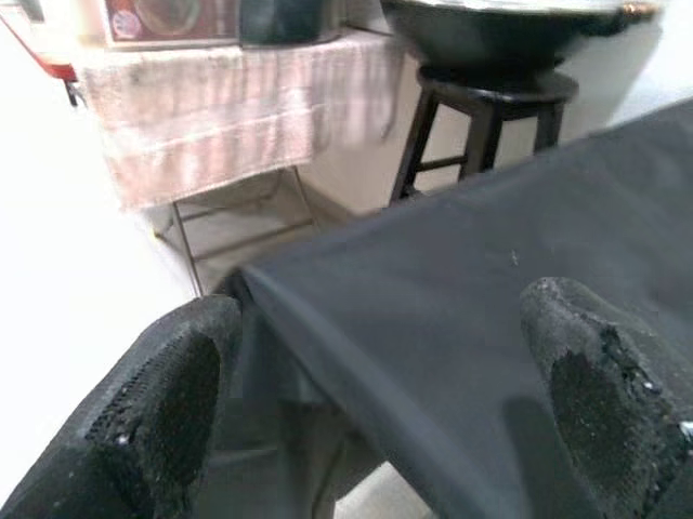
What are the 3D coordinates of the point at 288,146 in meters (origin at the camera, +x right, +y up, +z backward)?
(-0.112, 0.212, -0.859)

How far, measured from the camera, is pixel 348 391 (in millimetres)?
177

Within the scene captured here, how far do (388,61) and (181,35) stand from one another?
1.423 ft

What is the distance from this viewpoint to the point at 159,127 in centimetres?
67.8

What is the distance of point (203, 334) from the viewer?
0.082 metres

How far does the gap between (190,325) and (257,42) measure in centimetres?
73.1

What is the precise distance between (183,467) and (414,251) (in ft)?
0.592

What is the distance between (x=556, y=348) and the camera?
0.085 metres

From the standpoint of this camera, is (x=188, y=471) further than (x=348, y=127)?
No

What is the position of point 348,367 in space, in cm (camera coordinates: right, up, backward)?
(0.1, -4.6, -17.9)

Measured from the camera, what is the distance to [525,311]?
0.328 feet

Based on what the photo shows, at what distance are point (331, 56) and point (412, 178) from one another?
288 mm

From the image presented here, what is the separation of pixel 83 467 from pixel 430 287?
18.3cm

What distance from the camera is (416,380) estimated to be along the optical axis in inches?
7.15

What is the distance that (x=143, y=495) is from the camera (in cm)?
6.3

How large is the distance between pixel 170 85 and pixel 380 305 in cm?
60.1

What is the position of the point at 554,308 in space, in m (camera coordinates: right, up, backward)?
(0.042, -0.011, -0.087)

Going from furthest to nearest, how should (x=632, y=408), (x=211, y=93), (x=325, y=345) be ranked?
(x=211, y=93) > (x=325, y=345) > (x=632, y=408)

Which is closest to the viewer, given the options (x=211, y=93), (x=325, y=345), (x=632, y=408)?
(x=632, y=408)

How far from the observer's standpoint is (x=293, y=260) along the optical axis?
221 mm

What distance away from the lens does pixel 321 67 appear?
0.823 m

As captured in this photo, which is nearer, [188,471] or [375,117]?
[188,471]

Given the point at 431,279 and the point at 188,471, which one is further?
the point at 431,279
